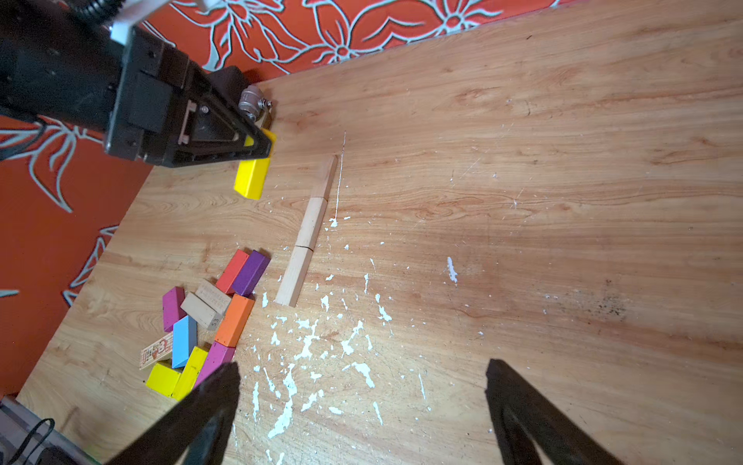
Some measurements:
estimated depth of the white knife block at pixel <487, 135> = Can't see any white knife block.
